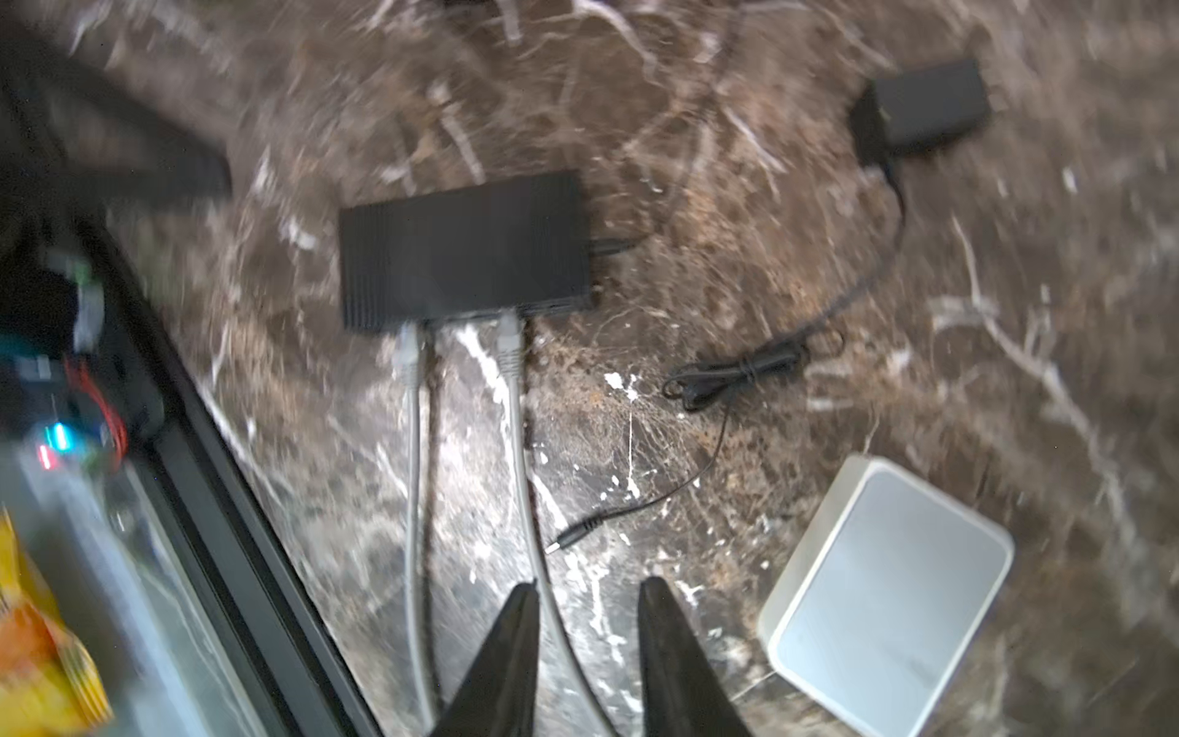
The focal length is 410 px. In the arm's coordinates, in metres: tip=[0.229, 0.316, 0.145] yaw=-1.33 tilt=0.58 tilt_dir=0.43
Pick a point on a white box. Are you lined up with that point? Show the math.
White box: at (893, 592)
Going straight down, the gripper lands at: (616, 489)
Gap right in the picture ≈ 0.127 m
Gap up in the picture ≈ -0.037 m
Picture right, in the arm's axes = (cos(yaw), sin(yaw)) = (cos(-1.33), sin(-1.33)) = (0.238, -0.971)
Picture up, in the arm's axes = (-sin(yaw), cos(yaw)) = (0.971, 0.238)
Move = gap right × picture right + gap up × picture up = 0.127 × (0.238, -0.971) + (-0.037) × (0.971, 0.238) = (-0.006, -0.132) m
New position = tip + move = (0.229, 0.316) + (-0.006, -0.132) = (0.223, 0.184) m
Length of the move = √((-0.006)² + (-0.132)²) = 0.132 m
Lined up (within 0.02 m)? 0.132 ≥ 0.02, so no
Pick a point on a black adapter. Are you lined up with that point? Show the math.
Black adapter: at (925, 104)
Going straight down, the gripper lands at: (616, 489)
Gap right in the picture ≈ 0.155 m
Gap up in the picture ≈ 0.180 m
Picture right, in the arm's axes = (cos(yaw), sin(yaw)) = (cos(-1.33), sin(-1.33)) = (0.238, -0.971)
Picture up, in the arm's axes = (-sin(yaw), cos(yaw)) = (0.971, 0.238)
Move = gap right × picture right + gap up × picture up = 0.155 × (0.238, -0.971) + 0.180 × (0.971, 0.238) = (0.212, -0.108) m
New position = tip + move = (0.229, 0.316) + (0.212, -0.108) = (0.441, 0.208) m
Length of the move = √(0.212² + (-0.108)²) = 0.238 m
Lined up (within 0.02 m)? 0.238 ≥ 0.02, so no
